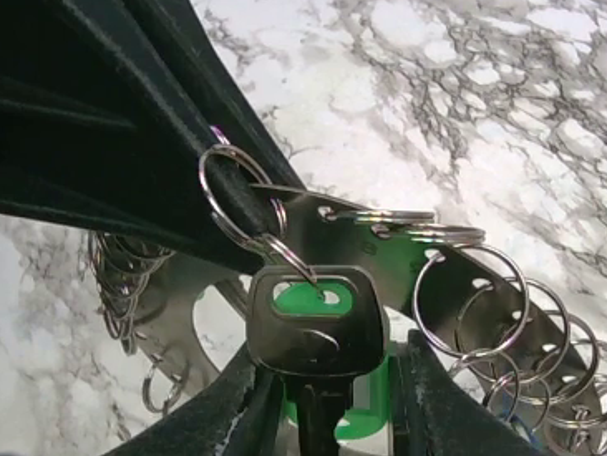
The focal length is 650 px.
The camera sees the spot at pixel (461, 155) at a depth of 38.9 centimeters.
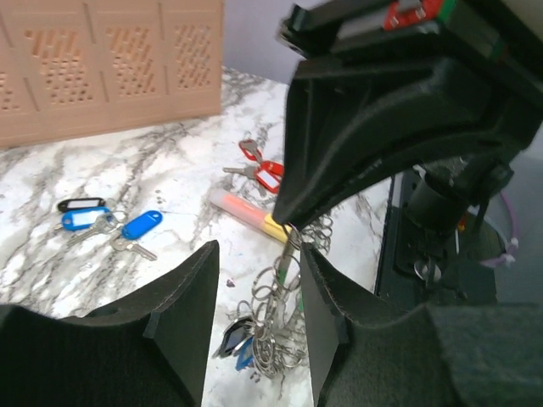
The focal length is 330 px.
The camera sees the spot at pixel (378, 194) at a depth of 45.9 centimeters.
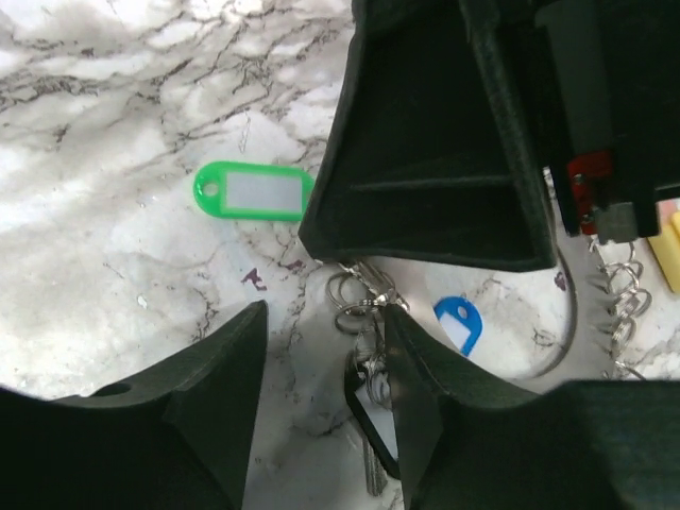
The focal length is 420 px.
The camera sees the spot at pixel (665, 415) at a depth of 3.2 centimeters.
